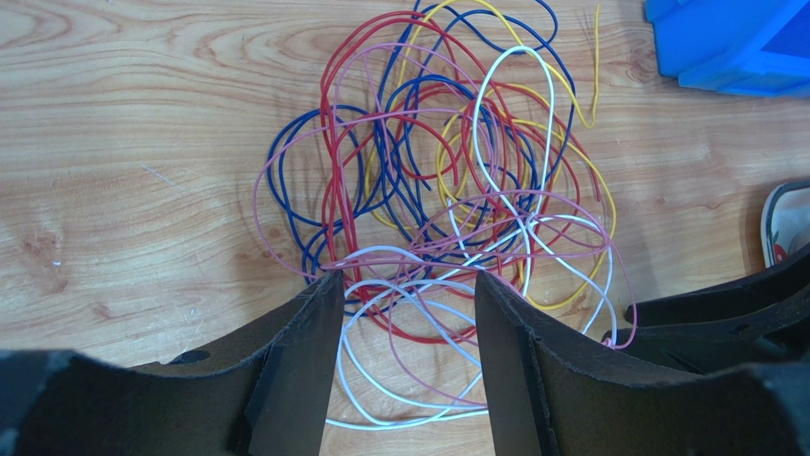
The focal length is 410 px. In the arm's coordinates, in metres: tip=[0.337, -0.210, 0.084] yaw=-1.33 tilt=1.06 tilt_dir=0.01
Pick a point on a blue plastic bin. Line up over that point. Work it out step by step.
Blue plastic bin: pixel (732, 43)
Spot straight below the gripper: (371, 284)
Offset right in the picture: about 0.225 m
Offset up in the picture: about 0.157 m
Picture right, in the arm's axes = (cos(yaw), sin(yaw)) = (cos(-1.33), sin(-1.33)) = (0.238, -0.971)
Picture up, in the arm's axes = (-sin(yaw), cos(yaw)) = (0.971, 0.238)
Move = offset right * picture right + offset up * picture up = 0.225 * (0.238, -0.971) + 0.157 * (0.971, 0.238) = (0.206, -0.181) m
New position = tip + move = (0.337, -0.210) + (0.206, -0.181) = (0.543, -0.391) m
Length of the move = sqrt(0.206^2 + (-0.181)^2) = 0.274 m
Lined up already (within 0.02 m)? 0.274 >= 0.02, so no
